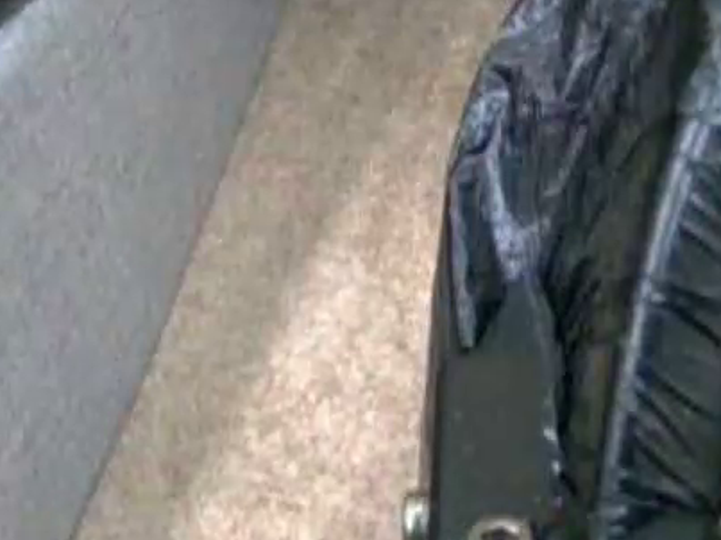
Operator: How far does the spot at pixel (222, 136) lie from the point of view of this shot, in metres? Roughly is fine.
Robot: about 0.61 m
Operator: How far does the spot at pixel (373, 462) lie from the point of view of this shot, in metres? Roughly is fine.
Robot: about 0.44 m
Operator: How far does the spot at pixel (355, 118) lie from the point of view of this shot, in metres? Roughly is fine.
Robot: about 0.63 m
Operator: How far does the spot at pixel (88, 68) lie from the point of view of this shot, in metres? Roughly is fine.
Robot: about 0.44 m
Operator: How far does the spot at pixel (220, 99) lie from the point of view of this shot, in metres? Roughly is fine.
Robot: about 0.60 m
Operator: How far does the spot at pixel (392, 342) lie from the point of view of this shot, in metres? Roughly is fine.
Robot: about 0.49 m
